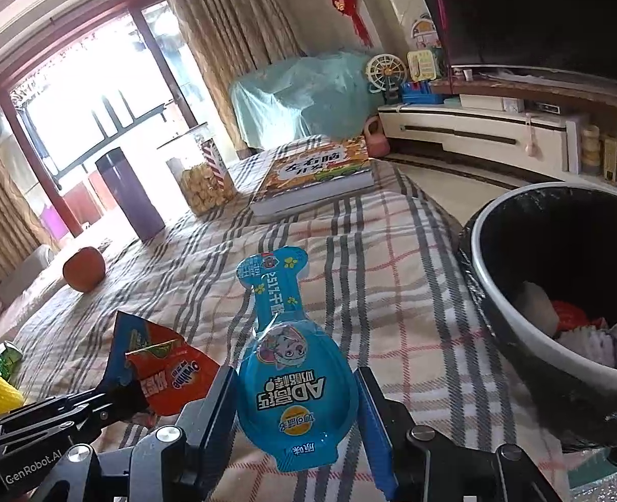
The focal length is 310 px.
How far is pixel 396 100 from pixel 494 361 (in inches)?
75.63

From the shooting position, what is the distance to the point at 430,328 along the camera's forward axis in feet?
0.562

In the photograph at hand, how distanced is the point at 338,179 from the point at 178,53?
3054 millimetres

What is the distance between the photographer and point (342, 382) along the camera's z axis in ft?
0.341

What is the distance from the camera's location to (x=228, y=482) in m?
0.133

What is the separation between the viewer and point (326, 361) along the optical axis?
10.8 cm

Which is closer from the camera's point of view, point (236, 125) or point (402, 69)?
point (402, 69)

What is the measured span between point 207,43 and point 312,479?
275.8cm

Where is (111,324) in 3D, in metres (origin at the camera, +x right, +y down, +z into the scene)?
(-0.243, 0.083, 0.323)

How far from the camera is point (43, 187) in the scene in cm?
189.7

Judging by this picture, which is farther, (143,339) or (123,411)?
(143,339)

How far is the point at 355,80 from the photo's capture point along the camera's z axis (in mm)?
1725

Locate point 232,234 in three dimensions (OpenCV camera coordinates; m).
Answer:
(-0.099, -0.023, 0.405)

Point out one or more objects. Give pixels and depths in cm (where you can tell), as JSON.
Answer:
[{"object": "trash bin", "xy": [489, 270]}, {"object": "blue bottle-shaped packet", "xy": [293, 377], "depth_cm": 10.3}]

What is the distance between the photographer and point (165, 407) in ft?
0.461

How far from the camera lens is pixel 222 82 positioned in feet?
7.323

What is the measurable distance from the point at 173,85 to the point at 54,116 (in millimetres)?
1930

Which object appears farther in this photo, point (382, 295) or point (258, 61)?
point (258, 61)
